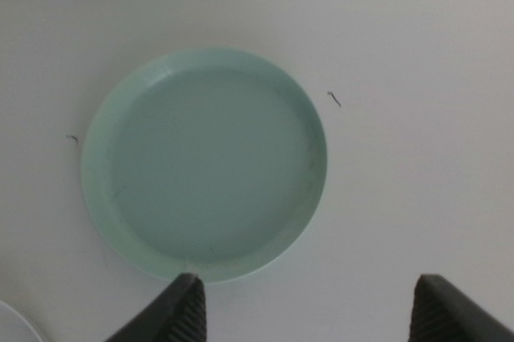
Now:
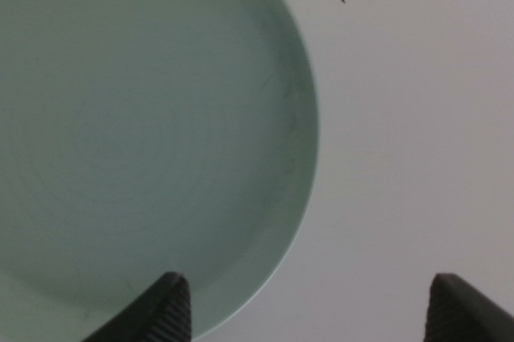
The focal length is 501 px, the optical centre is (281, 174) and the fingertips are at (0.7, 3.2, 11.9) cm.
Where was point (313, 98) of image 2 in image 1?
[324, 152]
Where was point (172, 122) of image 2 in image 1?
[243, 161]
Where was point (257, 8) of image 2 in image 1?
[295, 105]
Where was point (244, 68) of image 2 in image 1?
[287, 135]
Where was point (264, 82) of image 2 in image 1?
[297, 142]
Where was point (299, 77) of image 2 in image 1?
[316, 140]
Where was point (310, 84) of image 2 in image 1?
[323, 144]
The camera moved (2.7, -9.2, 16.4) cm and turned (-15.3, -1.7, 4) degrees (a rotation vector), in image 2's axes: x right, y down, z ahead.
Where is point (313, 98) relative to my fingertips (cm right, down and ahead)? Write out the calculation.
Match in image 1: (324, 152)
Lens distortion: small
With the camera's turn undone = (324, 152) rotated by (15.3, 1.7, -4) degrees = (335, 9)
Disparity in y = 9 - 98 = -89 px
Pixels from centre = 9 - 174 = -165 px
Depth = (focal length · move down - pixels from centre · move ahead) / disparity = (501 · (-9.2) - (-165) · 16.4) / (-89) = (-4609.2 - (-2706)) / (-89) = -1903.2 / (-89) = 21.4 cm
Right of the camera = (x - centre x) · depth / focal length = (313 - 281) · 21.4 / 501 = 1.4 cm
Down from the camera = (y - centre y) · depth / focal length = (98 - 174) · 21.4 / 501 = -3.2 cm
Offset = (right, down, depth) - fingertips = (1.4, -3.2, 21.4) - (0.7, 3.2, 11.9) = (0.7, -6.4, 9.5) cm
Between the fingers? no
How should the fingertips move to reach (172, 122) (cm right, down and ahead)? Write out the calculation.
Match in image 1: (243, 161)
Lens distortion: small
With the camera's turn undone = (243, 161) rotated by (15.3, 1.7, -4) degrees = (251, 25)
Disparity in y = 25 - 122 = -97 px
Pixels from centre = 25 - 174 = -149 px
Depth = (focal length · move down - pixels from centre · move ahead) / disparity = (501 · (-9.2) - (-149) · 16.4) / (-97) = (-4609.2 - (-2443.6)) / (-97) = -2165.6 / (-97) = 22.3 cm
Right of the camera = (x - centre x) · depth / focal length = (172 - 281) · 22.3 / 501 = -4.9 cm
Down from the camera = (y - centre y) · depth / focal length = (122 - 174) · 22.3 / 501 = -2.3 cm
Offset = (right, down, depth) - fingertips = (-4.9, -2.3, 22.3) - (0.7, 3.2, 11.9) = (-5.6, -5.5, 10.4) cm
Between the fingers? no
